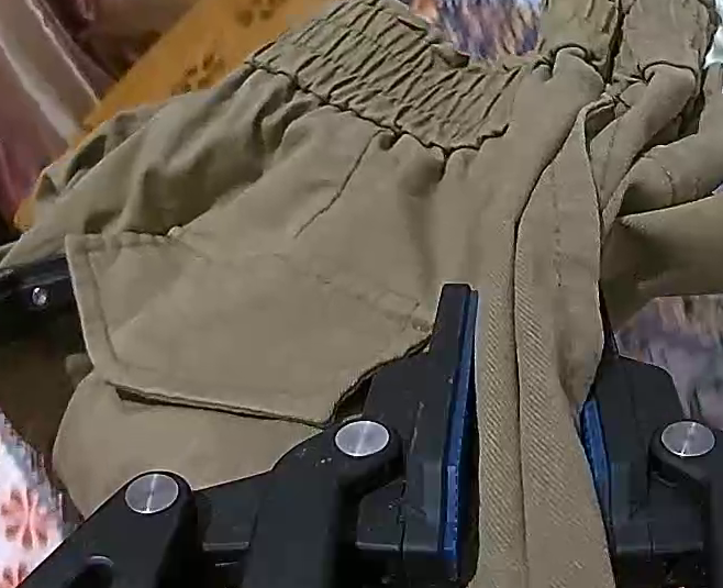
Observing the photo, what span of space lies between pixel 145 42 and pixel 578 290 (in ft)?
3.945

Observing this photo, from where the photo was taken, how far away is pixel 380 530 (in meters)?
0.073

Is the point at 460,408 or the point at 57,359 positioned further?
the point at 57,359

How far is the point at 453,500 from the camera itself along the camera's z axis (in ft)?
0.248

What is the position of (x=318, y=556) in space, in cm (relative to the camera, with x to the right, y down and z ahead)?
(-0.5, 2.7, 6.6)

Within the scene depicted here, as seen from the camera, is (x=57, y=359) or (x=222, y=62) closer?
(x=57, y=359)

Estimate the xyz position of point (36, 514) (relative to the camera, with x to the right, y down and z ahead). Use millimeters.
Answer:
(-196, 138, 358)

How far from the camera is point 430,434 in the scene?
8.4cm

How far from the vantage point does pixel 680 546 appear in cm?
6.6

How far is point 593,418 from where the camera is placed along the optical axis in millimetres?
84

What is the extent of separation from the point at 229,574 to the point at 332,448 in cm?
2.1

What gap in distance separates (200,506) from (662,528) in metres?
0.054

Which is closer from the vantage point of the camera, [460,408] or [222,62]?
[460,408]

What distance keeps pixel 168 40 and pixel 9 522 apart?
0.728 m

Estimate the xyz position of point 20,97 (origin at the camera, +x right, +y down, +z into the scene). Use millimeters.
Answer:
(-838, -408, 1437)

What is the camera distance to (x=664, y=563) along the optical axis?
6.7 centimetres

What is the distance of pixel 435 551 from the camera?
7.0 cm

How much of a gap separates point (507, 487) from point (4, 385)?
20.8cm

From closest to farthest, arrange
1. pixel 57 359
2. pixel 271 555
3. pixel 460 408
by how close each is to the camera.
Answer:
pixel 271 555, pixel 460 408, pixel 57 359

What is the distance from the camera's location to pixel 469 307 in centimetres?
10.7

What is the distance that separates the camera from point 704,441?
0.073m

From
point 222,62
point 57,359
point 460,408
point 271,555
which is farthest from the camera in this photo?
point 222,62
